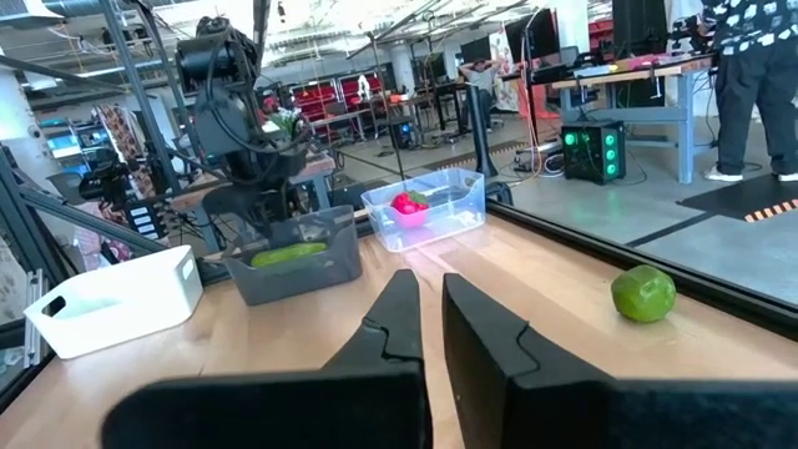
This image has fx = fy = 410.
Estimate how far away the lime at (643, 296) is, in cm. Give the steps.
True size ≈ 5.1 cm
Endpoints: (643, 266), (643, 322)
Size in the image = 322 − 266 = 56 px
Distance from the camera = focal length × true size ÷ size in the image = 410 × 5.1 ÷ 56 = 37.3 cm
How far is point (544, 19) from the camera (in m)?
3.809
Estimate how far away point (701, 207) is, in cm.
267.5
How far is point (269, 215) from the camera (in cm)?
62.2
